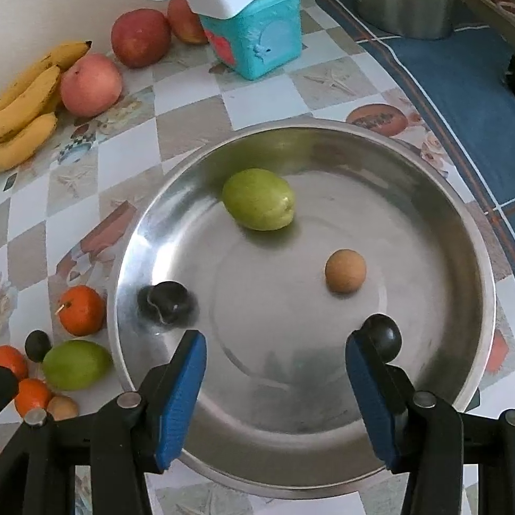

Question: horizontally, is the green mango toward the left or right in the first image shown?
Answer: left

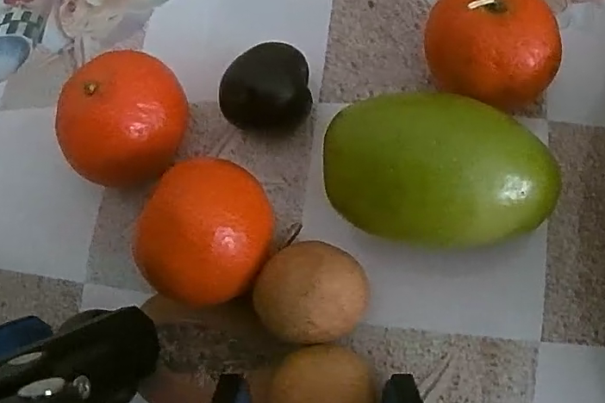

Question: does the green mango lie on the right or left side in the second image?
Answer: right

